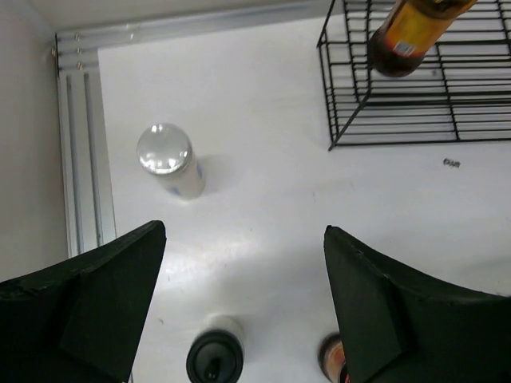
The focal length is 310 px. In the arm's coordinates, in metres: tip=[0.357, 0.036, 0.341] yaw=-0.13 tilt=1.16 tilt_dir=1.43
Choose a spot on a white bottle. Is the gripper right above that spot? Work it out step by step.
White bottle: at (215, 351)
Where the gripper would land: (244, 266)
Offset right in the image ≈ -0.028 m
Offset up in the image ≈ -0.095 m
Image right, in the arm's axes = (cos(yaw), sin(yaw)) = (cos(-0.13), sin(-0.13)) = (0.992, -0.130)
Image up, in the arm's axes = (-sin(yaw), cos(yaw)) = (0.130, 0.992)
Move = offset right × image right + offset up × image up = -0.028 × (0.992, -0.130) + (-0.095) × (0.130, 0.992) = (-0.040, -0.091) m
Goal = tip + move = (0.357, 0.036) + (-0.040, -0.091) = (0.317, -0.055) m
Distance to move = √((-0.040)² + (-0.091)²) = 0.099 m
Lined up (within 0.02 m)? 0.099 ≥ 0.02, so no
